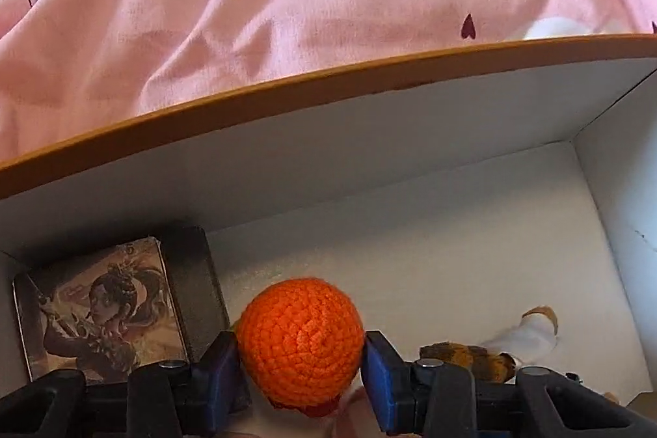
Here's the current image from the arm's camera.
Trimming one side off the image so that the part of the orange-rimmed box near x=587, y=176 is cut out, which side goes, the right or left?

right

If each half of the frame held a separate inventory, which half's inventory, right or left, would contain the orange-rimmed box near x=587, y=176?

right

